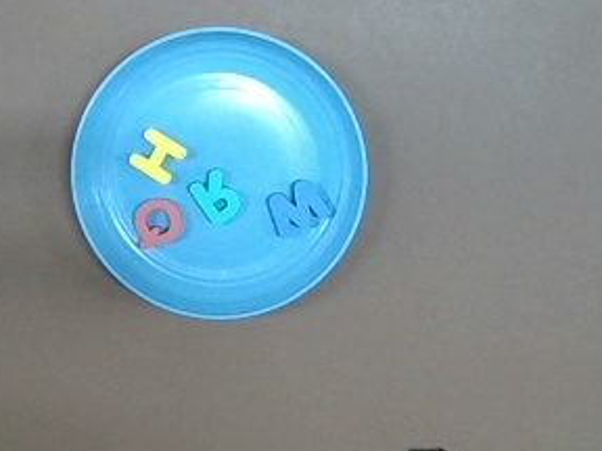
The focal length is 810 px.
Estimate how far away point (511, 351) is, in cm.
57.8
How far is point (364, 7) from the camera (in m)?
0.547
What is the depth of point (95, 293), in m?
0.579
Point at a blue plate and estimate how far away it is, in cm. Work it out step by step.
Location: (216, 155)
Edges: (72, 173), (366, 173)
Size in pixels = 366 - 72 = 294 px
Physical size ≈ 19.8 cm
Distance from the camera = focal length · physical size / size in pixels = 810 · 19.8 / 294 = 54.6 cm
